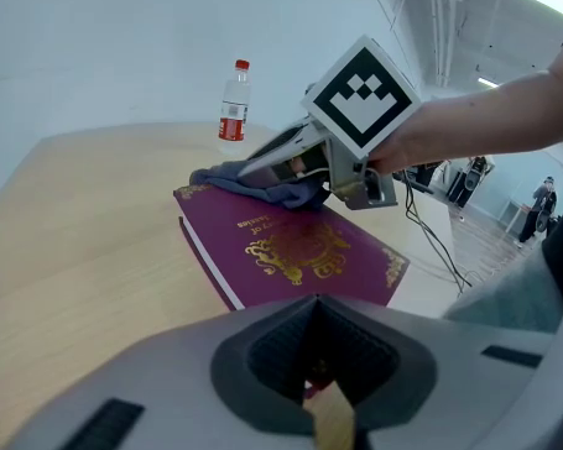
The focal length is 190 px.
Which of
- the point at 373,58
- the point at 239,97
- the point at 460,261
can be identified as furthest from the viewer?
the point at 460,261

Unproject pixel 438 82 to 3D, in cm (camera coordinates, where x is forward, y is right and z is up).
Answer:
(283.9, 386.9, 356.0)

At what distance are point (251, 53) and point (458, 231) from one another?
3.49 m

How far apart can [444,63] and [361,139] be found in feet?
16.29

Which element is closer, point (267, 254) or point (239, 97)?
point (267, 254)

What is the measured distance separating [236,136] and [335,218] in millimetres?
367

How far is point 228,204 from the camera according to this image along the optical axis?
0.651 ft

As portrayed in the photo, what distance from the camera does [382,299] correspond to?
0.13 meters

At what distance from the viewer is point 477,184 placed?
8.668 feet

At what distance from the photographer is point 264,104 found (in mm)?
989

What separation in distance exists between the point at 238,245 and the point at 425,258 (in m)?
0.28

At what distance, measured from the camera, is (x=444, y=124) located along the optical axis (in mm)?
109

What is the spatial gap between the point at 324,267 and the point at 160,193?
0.891 feet

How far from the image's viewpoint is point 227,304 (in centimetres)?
15.7

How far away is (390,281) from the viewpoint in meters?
0.15

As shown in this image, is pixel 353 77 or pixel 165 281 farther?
pixel 165 281

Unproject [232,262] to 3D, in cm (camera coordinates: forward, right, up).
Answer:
(14.1, -3.7, -2.9)

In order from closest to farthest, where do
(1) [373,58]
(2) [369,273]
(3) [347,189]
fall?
(1) [373,58], (2) [369,273], (3) [347,189]

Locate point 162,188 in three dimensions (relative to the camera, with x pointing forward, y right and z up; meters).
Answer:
(0.286, -0.198, 0.055)

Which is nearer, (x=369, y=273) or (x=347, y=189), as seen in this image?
(x=369, y=273)

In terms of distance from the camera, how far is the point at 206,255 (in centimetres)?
14.6

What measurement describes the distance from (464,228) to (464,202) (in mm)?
1358

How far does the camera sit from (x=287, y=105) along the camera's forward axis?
3.638 ft
